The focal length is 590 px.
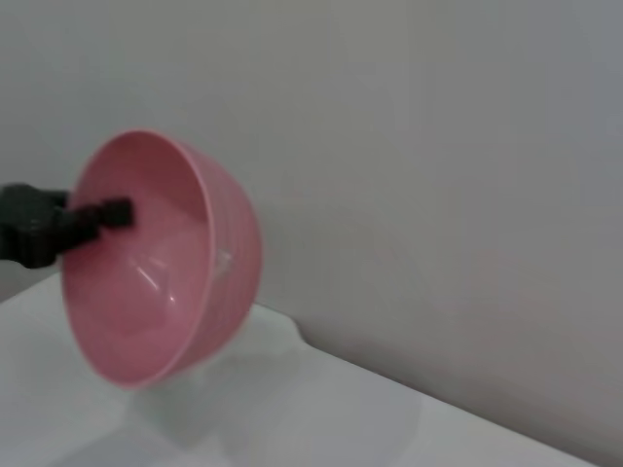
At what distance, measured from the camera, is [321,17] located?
383 mm

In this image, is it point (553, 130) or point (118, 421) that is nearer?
point (553, 130)

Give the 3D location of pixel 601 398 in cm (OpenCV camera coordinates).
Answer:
(18.4, 10.6, 38.7)

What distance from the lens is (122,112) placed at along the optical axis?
597 mm

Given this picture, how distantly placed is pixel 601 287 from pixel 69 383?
0.481 meters

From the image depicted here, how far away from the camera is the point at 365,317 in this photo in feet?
1.657

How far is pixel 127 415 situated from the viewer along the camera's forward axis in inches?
20.37

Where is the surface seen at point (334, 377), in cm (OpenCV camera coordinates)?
(1.4, 12.0, 50.0)

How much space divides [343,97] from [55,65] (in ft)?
1.264

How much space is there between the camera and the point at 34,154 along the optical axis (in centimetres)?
77.7

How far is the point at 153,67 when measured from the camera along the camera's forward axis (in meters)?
0.527

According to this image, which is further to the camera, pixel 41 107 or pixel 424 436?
pixel 41 107

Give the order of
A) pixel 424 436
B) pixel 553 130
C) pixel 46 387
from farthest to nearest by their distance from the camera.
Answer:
pixel 46 387, pixel 424 436, pixel 553 130

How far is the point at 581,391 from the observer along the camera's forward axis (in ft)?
1.293

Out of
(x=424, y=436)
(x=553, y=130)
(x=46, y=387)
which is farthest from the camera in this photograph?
(x=46, y=387)

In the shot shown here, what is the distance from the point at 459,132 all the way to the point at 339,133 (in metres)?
0.096

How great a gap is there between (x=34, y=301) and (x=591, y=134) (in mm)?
657

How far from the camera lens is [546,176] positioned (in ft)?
1.098

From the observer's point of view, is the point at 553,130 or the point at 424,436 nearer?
the point at 553,130

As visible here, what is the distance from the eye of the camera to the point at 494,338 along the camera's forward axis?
0.421 meters

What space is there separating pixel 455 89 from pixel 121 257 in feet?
0.844

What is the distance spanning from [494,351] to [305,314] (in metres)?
0.196

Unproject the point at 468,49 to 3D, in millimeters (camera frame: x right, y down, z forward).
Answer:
(83, -103, 328)
